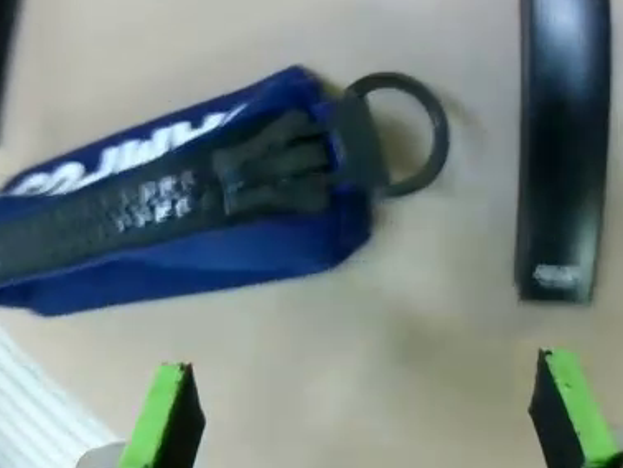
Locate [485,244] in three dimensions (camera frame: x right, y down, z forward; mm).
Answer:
(71, 5, 238)

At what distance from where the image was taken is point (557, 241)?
192mm

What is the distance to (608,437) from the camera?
0.10m

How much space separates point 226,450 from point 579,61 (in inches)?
9.86

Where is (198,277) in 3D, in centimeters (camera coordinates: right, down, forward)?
(-4.8, 1.9, 25.4)

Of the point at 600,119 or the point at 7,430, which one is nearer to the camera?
the point at 600,119

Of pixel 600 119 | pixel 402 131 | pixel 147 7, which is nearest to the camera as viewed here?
pixel 600 119

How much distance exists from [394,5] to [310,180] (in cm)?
9.6

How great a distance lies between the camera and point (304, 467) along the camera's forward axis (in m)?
0.29

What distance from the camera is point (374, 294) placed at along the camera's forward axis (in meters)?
0.26

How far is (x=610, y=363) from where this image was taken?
228 millimetres

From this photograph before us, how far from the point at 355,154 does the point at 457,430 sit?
14.6cm

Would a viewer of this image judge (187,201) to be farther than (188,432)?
Yes

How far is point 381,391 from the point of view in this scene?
26.5 centimetres

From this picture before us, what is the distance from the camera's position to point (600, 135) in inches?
6.93

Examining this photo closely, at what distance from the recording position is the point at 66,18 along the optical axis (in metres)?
0.29

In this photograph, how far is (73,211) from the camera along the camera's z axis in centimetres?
19.2

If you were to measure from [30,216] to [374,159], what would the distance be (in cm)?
12.4

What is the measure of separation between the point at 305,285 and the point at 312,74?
9.3 centimetres

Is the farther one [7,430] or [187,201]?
[7,430]

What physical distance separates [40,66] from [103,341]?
15.6 centimetres

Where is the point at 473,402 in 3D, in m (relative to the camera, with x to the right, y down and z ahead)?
(0.071, 0.075, 0.252)

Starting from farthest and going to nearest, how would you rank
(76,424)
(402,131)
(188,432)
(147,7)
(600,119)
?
(76,424) > (147,7) > (402,131) > (600,119) > (188,432)
